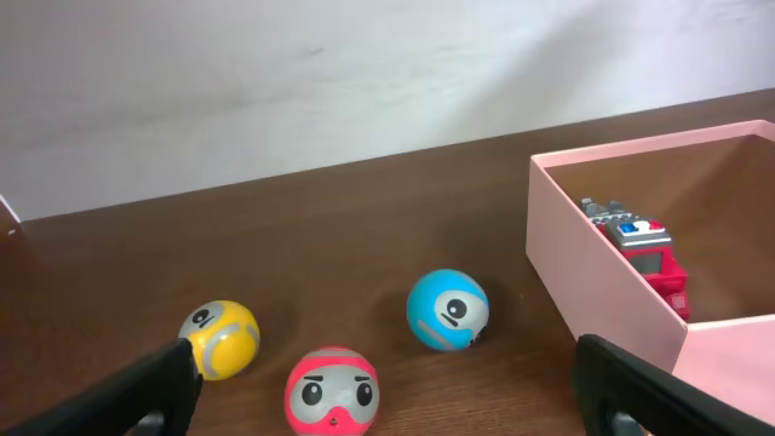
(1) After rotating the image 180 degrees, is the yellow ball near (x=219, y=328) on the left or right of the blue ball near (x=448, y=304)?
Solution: right
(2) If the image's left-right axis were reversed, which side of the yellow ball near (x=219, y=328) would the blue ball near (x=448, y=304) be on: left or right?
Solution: left
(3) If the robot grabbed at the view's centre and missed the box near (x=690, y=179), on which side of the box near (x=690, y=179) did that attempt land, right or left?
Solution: left
